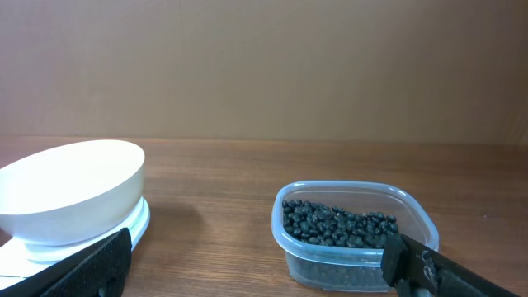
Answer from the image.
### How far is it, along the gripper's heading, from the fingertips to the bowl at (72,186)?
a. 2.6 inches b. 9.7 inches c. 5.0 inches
b.

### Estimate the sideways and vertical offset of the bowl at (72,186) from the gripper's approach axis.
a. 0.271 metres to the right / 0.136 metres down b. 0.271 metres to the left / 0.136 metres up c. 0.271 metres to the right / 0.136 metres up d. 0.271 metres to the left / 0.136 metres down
d.

